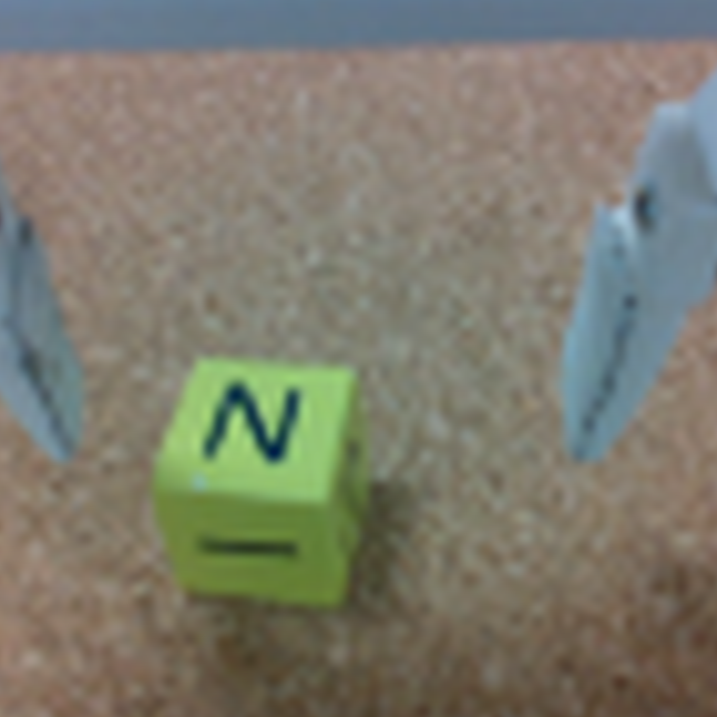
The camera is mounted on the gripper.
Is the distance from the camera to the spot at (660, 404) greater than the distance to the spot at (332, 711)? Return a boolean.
true

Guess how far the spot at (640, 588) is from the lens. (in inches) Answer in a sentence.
From the viewpoint of this photo, the spot at (640, 588) is 8.6 inches away.

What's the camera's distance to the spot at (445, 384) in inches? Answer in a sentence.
The spot at (445, 384) has a depth from the camera of 10.4 inches.

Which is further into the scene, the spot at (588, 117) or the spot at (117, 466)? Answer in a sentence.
Looking at the spot at (588, 117) and the spot at (117, 466), the one further back is the spot at (588, 117).

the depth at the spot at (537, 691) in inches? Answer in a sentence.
The spot at (537, 691) is at a depth of 8.0 inches.

